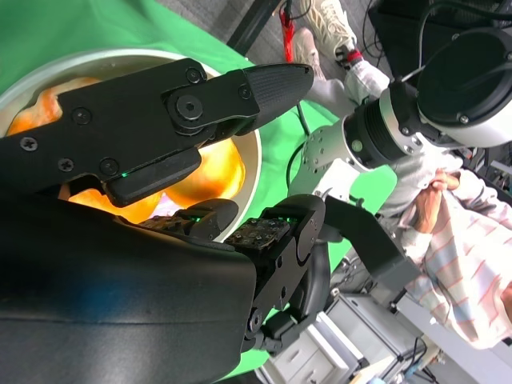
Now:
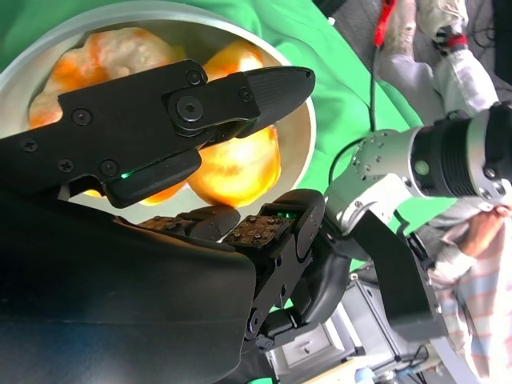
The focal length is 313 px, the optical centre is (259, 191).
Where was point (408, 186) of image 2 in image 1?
[352, 165]
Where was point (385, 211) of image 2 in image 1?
[342, 194]
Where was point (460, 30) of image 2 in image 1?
[353, 47]
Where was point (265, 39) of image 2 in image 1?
hidden
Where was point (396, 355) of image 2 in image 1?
[398, 356]
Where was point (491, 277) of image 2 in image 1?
[449, 245]
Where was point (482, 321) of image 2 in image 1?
[456, 287]
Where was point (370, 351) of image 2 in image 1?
[373, 360]
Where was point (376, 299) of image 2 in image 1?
[362, 307]
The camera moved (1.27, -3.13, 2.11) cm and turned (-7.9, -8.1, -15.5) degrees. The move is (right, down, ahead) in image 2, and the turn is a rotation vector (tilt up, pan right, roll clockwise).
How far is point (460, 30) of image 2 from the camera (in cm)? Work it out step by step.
Same point in image 1: (353, 47)
Lens distortion: small
Without the rotation = (353, 47) rotated by (7.9, 8.1, 15.5) degrees = (460, 22)
Parallax in y = 22 - 30 = -8 px, too small to triangulate
Depth ~ 74.8 cm
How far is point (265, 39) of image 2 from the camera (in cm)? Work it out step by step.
Same point in image 1: hidden, so can't triangulate
Depth ~ 25.2 cm
